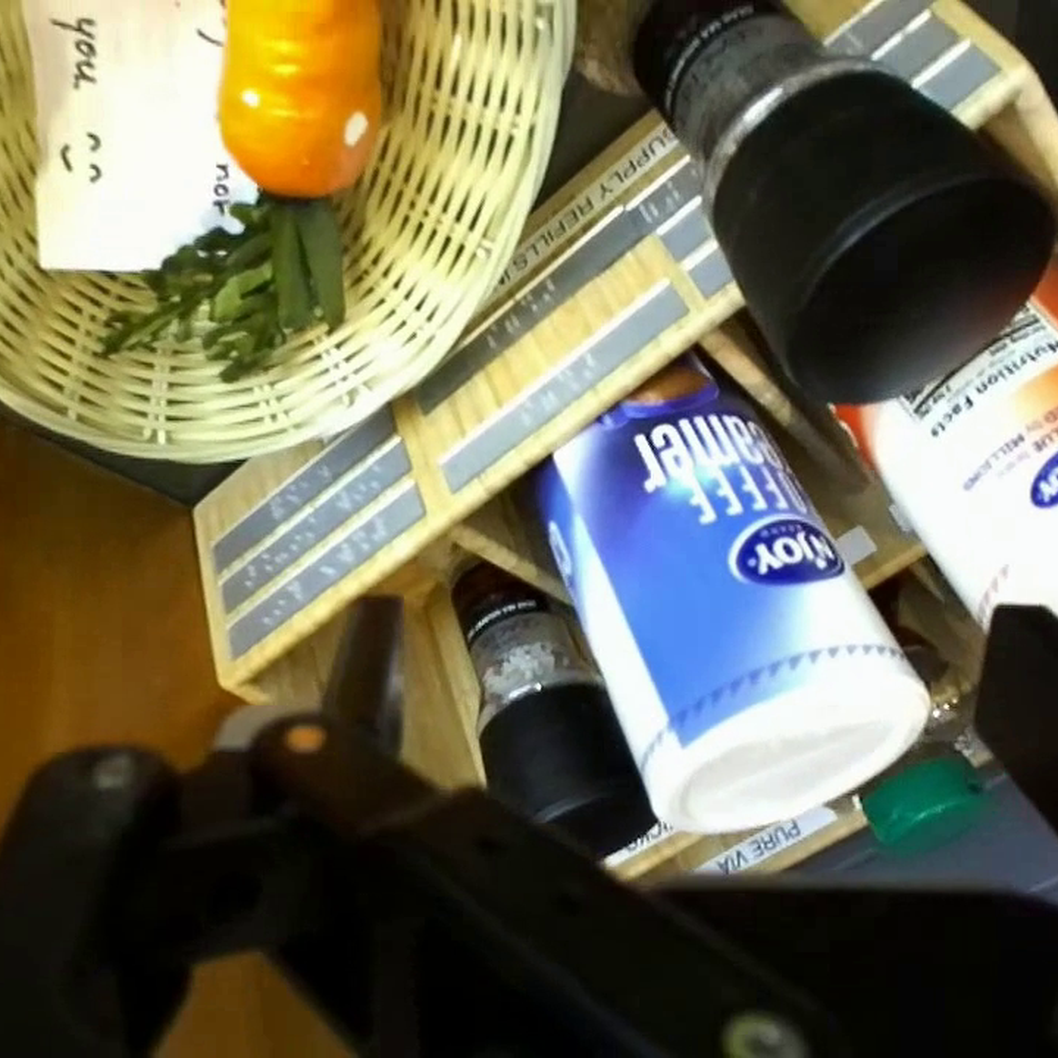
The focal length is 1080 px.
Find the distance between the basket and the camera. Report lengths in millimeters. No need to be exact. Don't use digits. three hundred thirteen millimetres
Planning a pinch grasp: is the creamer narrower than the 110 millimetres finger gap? yes
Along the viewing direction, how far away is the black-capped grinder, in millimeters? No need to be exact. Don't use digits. two hundred six millimetres
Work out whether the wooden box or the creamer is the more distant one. the wooden box
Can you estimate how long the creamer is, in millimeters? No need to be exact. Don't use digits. one hundred twenty-six millimetres
